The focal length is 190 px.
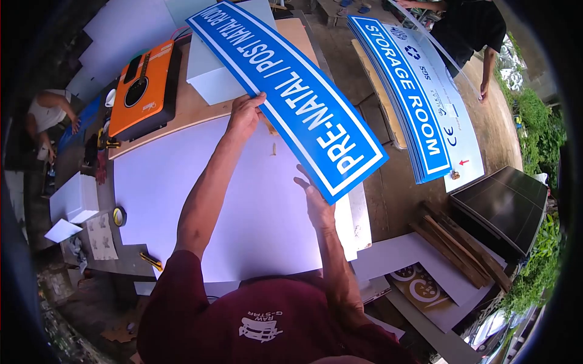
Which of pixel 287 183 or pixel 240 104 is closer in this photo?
pixel 240 104

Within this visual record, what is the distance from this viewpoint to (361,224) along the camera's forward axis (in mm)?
628

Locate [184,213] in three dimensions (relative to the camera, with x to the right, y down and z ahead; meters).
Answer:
(-0.207, 0.052, 0.336)

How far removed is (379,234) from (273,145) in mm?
1166

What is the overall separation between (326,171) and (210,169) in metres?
0.246

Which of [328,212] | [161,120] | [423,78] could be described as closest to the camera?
[328,212]

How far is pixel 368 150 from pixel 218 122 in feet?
1.564

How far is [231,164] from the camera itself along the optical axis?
0.380 m

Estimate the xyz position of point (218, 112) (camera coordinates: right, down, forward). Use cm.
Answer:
(-25.6, -28.2, 62.4)

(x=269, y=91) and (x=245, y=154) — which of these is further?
(x=245, y=154)

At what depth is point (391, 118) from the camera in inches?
25.05

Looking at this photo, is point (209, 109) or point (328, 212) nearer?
point (328, 212)

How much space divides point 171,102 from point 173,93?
4.7cm

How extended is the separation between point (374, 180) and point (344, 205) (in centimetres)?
89.8

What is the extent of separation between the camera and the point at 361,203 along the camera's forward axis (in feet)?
2.035

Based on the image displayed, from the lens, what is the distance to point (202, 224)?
341 mm

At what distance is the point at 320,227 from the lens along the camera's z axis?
16.24 inches

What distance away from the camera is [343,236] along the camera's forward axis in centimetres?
59.3

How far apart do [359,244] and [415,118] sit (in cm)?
54.8

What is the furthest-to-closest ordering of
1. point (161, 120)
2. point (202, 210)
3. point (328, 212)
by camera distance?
point (161, 120) > point (328, 212) > point (202, 210)

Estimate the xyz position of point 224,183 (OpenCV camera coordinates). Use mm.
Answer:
(-131, -10, 377)

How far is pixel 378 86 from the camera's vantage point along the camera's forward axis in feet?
2.115

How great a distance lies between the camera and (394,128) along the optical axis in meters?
0.632
